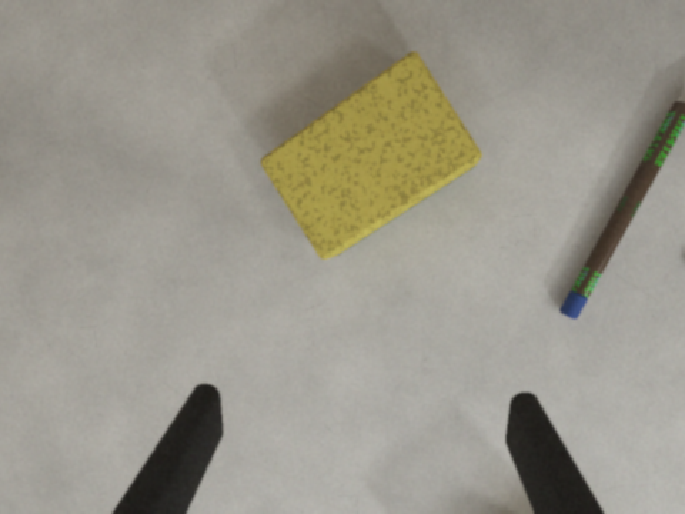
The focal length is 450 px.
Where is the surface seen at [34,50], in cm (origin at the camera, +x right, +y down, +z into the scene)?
(-17.7, -11.9, 27.0)

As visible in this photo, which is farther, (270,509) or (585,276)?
(270,509)

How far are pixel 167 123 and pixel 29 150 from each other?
90 mm

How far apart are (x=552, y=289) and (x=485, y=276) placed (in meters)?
0.034

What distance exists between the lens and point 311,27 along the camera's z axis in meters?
0.237

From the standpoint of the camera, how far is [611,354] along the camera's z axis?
21.9 cm

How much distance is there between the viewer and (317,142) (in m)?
0.211

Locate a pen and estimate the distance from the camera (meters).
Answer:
(631, 202), 0.204 meters

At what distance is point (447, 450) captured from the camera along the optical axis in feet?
0.787

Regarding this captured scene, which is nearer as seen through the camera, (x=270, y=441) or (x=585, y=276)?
(x=585, y=276)

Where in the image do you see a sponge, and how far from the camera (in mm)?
[371, 157], 207 mm

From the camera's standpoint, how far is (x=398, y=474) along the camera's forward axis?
0.809 ft

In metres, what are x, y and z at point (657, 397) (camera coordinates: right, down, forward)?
(0.160, 0.071, 0.216)

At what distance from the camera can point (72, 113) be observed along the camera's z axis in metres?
0.269

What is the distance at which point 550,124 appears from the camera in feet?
0.711

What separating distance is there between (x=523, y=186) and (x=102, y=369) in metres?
0.264

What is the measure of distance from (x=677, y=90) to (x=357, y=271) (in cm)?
18.0

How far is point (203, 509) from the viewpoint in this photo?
0.893 feet
